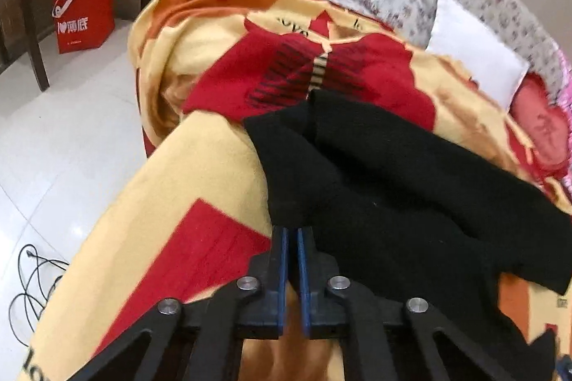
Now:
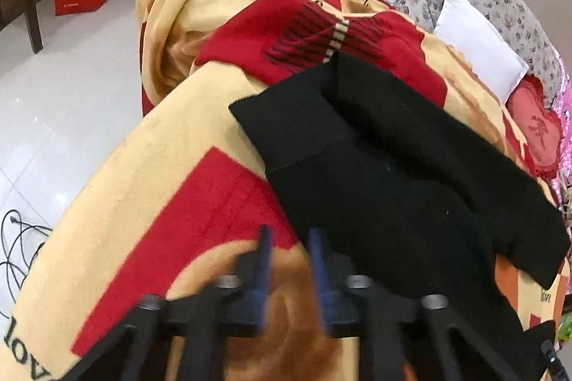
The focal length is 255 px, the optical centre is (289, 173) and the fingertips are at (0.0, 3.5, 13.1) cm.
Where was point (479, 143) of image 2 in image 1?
[474, 163]
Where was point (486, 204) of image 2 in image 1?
[485, 224]
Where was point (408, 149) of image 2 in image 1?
[395, 183]
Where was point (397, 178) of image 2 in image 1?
[386, 213]
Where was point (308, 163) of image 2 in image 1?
[293, 208]
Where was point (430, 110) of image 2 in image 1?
[419, 137]
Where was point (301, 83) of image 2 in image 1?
[283, 126]
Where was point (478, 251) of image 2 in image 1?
[478, 276]
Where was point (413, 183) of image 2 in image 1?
[404, 217]
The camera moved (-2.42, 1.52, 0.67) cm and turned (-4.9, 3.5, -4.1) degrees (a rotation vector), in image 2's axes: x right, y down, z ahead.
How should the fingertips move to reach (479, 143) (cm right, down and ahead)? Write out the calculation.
Same point in image 1: (474, 163)
Lens distortion: too large to triangulate
Depth ≈ 17.5 cm
Right of the camera ≈ 16.5 cm
Down from the camera ≈ -2.6 cm
Offset = (right, down, depth) - fingertips = (16.5, -2.6, 17.5) - (0.0, 3.5, 13.1) = (16.5, -6.1, 4.4) cm
Between the fingers? no
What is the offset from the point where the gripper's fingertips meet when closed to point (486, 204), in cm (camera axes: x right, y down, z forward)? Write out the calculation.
Same point in image 1: (485, 224)
Lens distortion: too large to triangulate
Depth ≈ 17.8 cm
Right of the camera ≈ 17.8 cm
Down from the camera ≈ 2.7 cm
Offset = (right, down, depth) - fingertips = (17.8, 2.7, 17.8) - (0.0, 3.5, 13.1) = (17.8, -0.8, 4.7) cm
Between the fingers? no
